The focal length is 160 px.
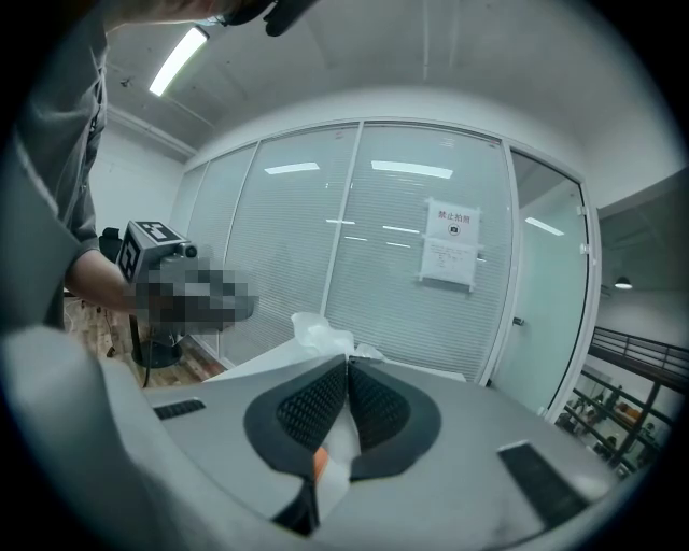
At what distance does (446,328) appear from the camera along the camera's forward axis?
2.676 ft

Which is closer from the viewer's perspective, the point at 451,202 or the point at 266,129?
the point at 451,202

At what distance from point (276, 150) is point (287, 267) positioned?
1.13 meters

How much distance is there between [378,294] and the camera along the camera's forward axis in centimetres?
93.6

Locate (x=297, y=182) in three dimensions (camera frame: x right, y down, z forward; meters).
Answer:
(-0.359, -0.699, 1.131)

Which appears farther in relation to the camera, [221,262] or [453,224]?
[221,262]

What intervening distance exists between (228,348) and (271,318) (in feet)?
2.40

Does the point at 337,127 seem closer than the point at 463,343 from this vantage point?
No

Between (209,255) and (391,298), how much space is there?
5.939 feet

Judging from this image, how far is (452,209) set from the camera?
816 millimetres

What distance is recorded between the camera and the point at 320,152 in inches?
43.02

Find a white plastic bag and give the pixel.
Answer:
(317, 333)

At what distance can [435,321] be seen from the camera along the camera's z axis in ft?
2.74

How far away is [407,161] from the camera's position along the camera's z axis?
2.981 ft

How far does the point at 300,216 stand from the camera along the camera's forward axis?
1103 mm

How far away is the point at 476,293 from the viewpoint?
773mm

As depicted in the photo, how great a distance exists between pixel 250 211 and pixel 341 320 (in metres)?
1.20

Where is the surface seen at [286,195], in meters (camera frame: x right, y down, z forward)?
(-0.445, -0.604, 1.152)
